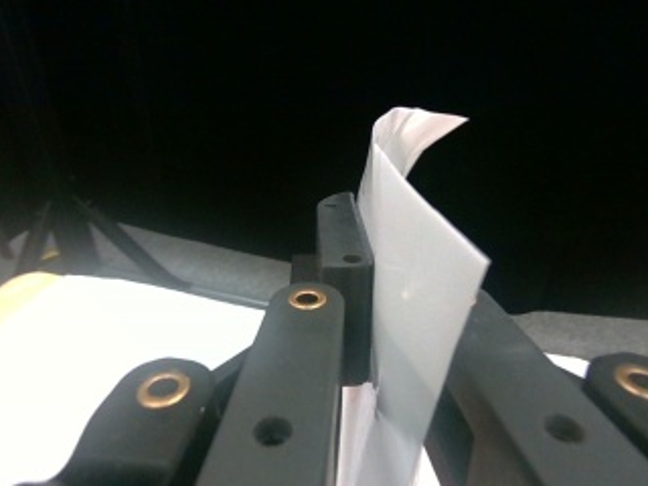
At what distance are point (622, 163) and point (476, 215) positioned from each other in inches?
14.26

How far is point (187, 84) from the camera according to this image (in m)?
1.327

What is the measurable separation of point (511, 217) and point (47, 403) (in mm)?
1129

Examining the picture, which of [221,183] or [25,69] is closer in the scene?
[25,69]

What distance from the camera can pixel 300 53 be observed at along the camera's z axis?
3.930 ft

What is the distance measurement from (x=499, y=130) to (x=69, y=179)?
1.212 m

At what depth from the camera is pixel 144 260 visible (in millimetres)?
1416

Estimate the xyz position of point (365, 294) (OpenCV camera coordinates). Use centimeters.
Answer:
(0.8, 1.0, 8.6)

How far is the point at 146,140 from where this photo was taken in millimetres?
1460

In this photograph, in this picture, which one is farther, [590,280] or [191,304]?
[590,280]

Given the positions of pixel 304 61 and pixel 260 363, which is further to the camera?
pixel 304 61

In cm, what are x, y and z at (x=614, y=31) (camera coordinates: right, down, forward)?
(62.4, -45.4, 92.9)

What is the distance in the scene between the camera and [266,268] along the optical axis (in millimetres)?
1601

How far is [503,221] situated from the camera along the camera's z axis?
1.188m

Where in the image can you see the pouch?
[416, 294]

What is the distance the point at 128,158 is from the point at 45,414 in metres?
1.353

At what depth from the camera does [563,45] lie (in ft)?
3.153

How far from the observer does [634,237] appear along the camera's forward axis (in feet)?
3.759
